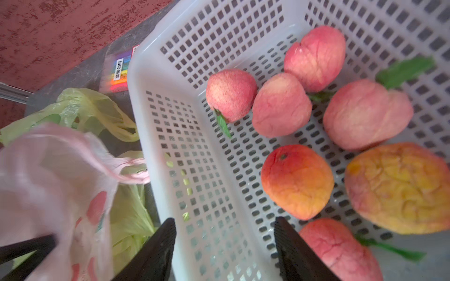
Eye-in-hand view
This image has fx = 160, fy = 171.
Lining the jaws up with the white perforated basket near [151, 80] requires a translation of 10 cm to the left and 6 cm up.
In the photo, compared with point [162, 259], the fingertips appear higher.
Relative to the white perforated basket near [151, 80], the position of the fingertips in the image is lower.
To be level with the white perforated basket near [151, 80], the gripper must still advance 15 cm.
